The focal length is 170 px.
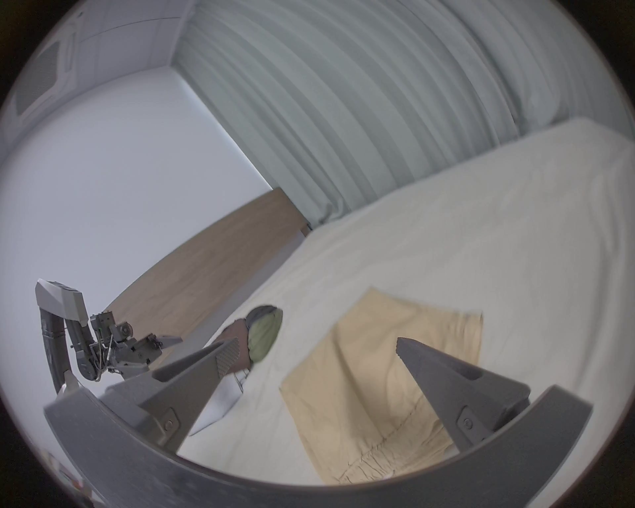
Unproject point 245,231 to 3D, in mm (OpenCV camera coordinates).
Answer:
(-474, -155, 1082)

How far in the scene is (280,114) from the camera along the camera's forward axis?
3.141 ft

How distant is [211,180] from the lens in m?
1.06

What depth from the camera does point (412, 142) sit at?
2.389 ft

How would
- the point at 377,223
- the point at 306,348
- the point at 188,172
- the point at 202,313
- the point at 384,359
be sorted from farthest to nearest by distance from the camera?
the point at 188,172, the point at 202,313, the point at 377,223, the point at 306,348, the point at 384,359

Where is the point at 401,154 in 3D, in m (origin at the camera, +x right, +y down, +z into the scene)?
(0.461, -0.542, 0.797)

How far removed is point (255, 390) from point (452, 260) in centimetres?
48.0

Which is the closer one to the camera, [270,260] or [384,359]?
[384,359]

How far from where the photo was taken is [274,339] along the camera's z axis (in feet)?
1.42

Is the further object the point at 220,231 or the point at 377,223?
the point at 220,231

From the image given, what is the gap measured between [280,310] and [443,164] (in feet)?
3.37

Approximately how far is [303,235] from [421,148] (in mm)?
1023

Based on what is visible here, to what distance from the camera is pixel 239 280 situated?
0.97 metres

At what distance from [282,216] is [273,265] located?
397 millimetres

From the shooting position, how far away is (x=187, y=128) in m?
0.97

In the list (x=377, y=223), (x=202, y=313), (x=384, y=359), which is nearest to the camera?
(x=384, y=359)

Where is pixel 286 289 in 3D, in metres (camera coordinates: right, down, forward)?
(-0.126, 0.142, 0.691)

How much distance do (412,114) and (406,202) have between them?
18.92 inches

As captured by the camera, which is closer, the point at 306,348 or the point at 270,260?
the point at 306,348

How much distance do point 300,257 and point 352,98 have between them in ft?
3.07

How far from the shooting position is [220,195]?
1.08 m

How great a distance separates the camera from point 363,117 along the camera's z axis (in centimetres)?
76.7

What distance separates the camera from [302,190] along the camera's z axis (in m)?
1.23
